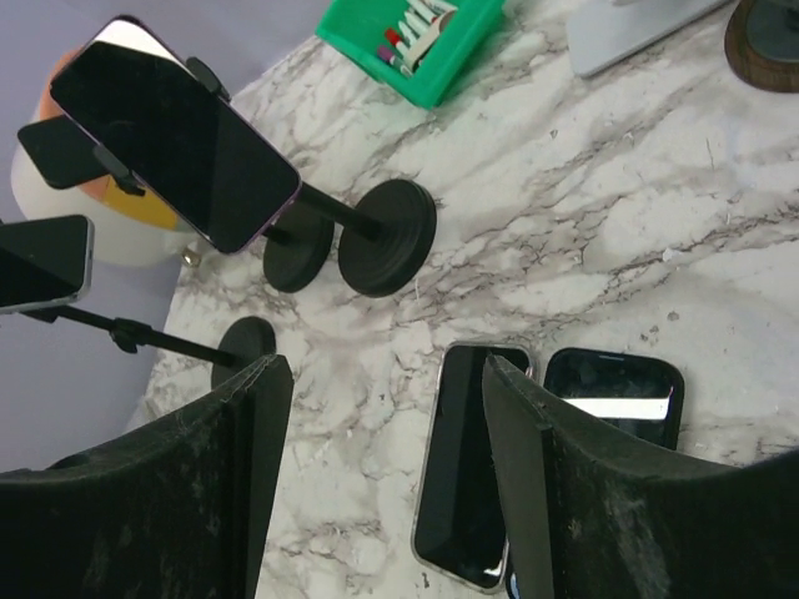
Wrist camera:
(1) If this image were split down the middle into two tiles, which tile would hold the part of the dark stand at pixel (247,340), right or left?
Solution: left
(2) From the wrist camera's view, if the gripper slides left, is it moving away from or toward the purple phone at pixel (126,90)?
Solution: toward
